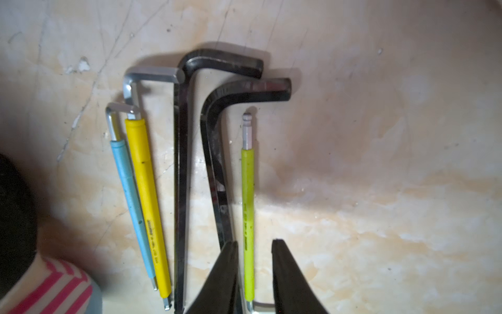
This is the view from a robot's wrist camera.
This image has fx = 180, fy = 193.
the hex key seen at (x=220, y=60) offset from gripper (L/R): Left: 0.6 in.
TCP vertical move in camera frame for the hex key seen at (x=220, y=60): Up.
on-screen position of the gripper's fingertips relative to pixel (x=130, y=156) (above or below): Below.
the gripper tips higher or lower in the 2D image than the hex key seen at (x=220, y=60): Lower.
